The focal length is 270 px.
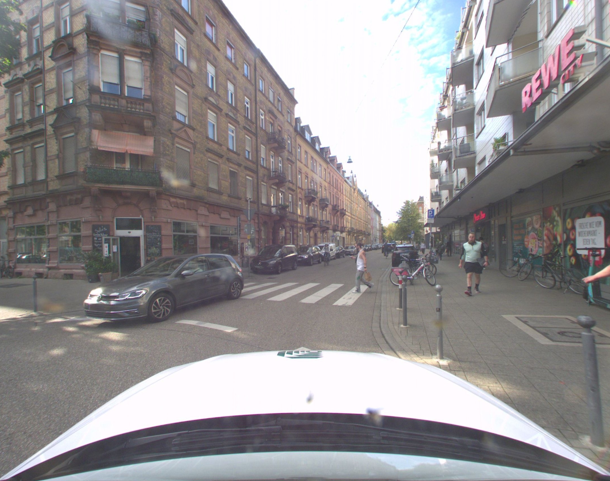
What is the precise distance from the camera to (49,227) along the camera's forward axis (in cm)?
1406

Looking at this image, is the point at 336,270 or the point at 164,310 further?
the point at 336,270

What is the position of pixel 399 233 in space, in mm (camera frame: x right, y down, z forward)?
(27349, -2011, 80532)

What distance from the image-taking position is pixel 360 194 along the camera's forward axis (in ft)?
260

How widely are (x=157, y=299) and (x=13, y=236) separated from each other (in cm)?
1726

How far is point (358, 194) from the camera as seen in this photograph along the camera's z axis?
254ft

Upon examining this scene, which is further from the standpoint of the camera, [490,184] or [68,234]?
[68,234]

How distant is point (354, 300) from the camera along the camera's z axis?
795cm

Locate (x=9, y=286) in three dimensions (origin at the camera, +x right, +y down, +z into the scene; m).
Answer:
(-13.24, 2.04, 11.70)

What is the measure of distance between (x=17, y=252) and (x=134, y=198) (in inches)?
354

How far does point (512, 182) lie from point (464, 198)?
361 cm

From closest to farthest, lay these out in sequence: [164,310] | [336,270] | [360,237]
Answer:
[164,310] → [336,270] → [360,237]

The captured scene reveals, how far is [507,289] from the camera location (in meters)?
8.40

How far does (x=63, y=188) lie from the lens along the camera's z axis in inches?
534

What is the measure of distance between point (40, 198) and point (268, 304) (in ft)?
51.3

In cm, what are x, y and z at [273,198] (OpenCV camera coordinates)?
(-324, -416, 2711)

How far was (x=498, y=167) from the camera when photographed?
8069mm

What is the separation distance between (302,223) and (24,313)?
2873 cm

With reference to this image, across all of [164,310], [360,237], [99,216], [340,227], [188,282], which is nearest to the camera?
[164,310]

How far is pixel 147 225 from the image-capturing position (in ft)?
45.5

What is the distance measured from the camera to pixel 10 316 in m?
6.85

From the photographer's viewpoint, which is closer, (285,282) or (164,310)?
(164,310)

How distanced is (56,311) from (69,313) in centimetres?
66
